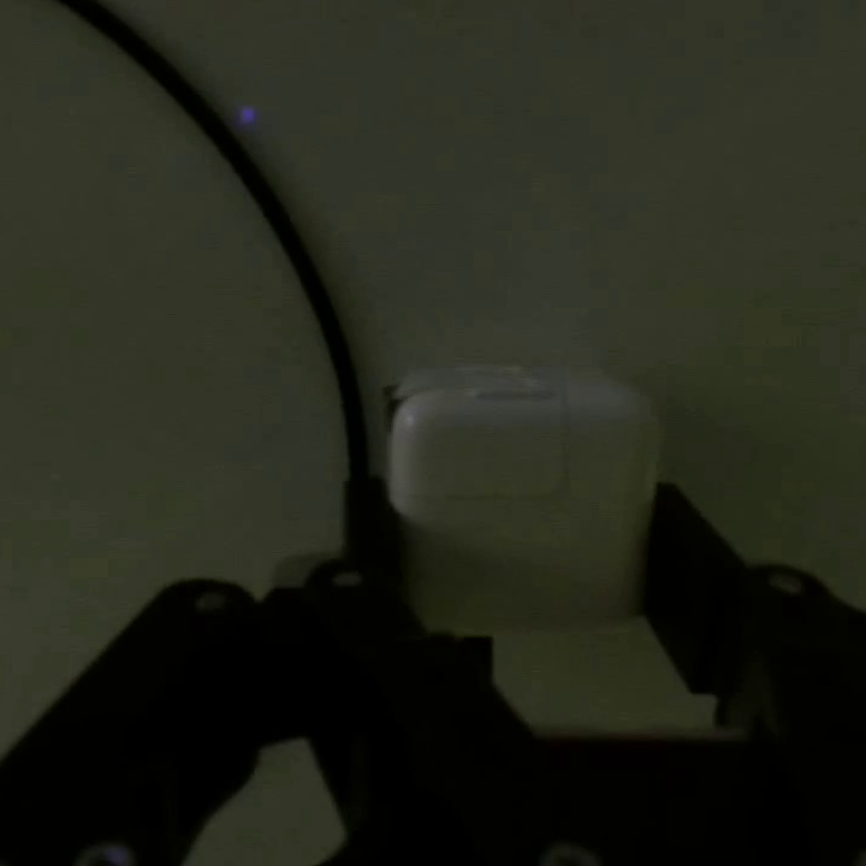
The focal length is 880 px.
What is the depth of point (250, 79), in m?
0.162
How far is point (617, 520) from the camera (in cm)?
14.9
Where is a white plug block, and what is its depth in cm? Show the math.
Position in the image: (521, 443)
Edge pixels: (391, 499), (651, 499)
Apparent size = 651 - 391 = 260 px
Actual size ~ 4.4 cm
Distance = focal length * actual size / apparent size = 880 * 4.4 / 260 = 14.9 cm
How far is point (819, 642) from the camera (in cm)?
10.4
